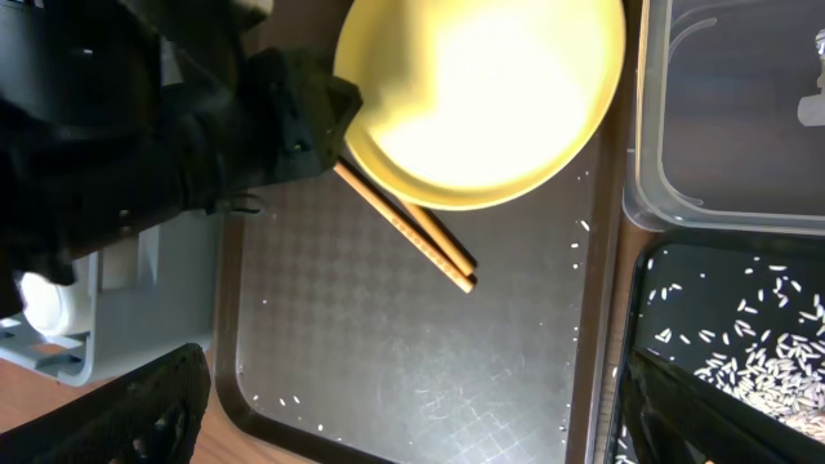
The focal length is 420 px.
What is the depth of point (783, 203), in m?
0.211
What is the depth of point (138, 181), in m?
0.165
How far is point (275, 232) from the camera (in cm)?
34.6
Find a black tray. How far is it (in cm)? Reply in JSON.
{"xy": [691, 253], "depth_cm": 22.9}
